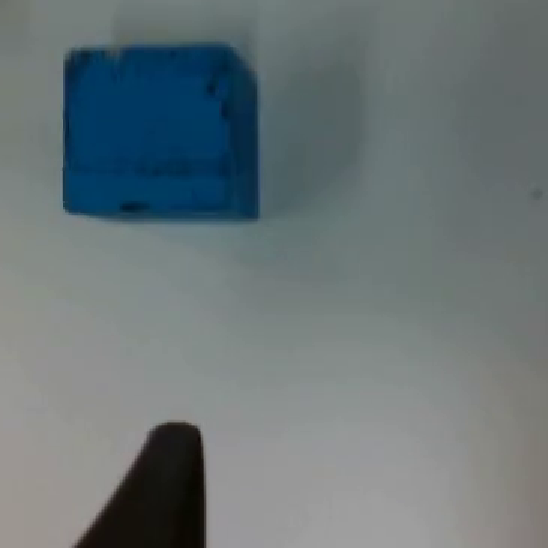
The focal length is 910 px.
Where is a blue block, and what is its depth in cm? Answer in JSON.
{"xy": [158, 117], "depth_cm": 26.1}
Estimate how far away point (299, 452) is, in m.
0.297
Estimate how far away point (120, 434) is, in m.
0.306
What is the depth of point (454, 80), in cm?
29.9
